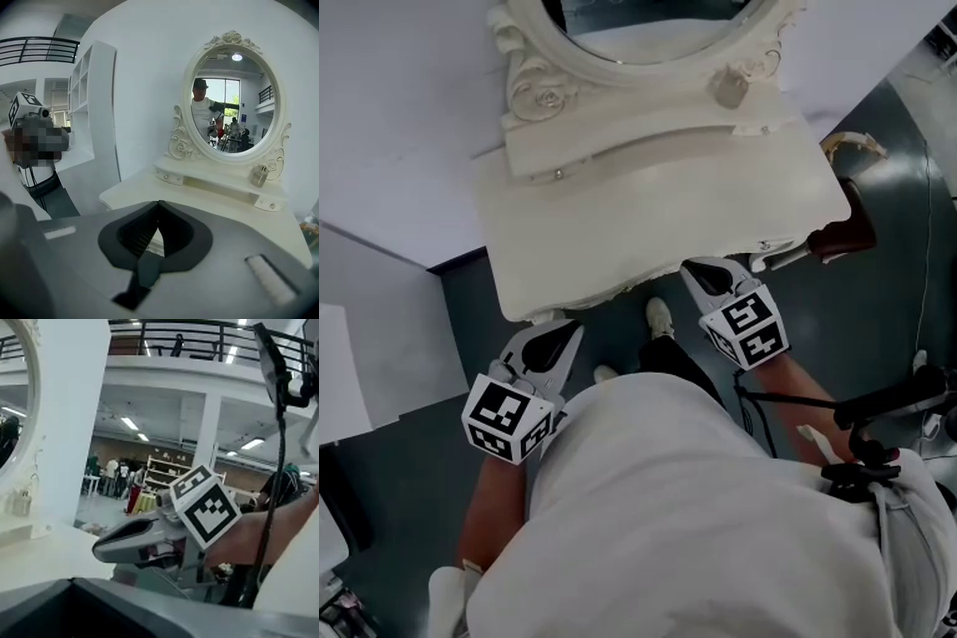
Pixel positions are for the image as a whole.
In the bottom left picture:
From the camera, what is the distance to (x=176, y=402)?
13.323 feet

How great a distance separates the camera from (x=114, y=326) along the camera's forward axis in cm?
342.6

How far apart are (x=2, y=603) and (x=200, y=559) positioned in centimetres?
23.9

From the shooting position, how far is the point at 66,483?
1.115m

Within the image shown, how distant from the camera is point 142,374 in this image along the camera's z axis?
3339 mm

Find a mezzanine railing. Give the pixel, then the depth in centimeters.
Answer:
(205, 330), 354.9 centimeters

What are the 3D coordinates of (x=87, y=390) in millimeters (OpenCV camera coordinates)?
(-407, -560, 1164)

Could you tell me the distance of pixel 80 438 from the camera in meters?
1.209

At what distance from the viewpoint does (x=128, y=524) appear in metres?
0.299

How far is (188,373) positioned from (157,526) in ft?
11.596

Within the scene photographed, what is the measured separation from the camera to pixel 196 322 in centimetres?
343.7

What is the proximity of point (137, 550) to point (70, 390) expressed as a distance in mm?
961

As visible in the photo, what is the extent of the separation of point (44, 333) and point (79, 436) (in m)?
0.666

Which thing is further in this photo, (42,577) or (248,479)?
(248,479)

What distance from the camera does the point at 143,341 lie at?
349.2 cm

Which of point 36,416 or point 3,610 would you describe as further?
point 36,416

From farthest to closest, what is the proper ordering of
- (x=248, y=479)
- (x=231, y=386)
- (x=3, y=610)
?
(x=248, y=479) > (x=231, y=386) > (x=3, y=610)

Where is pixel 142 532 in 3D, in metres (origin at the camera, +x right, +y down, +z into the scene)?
(-0.020, 0.074, 0.278)
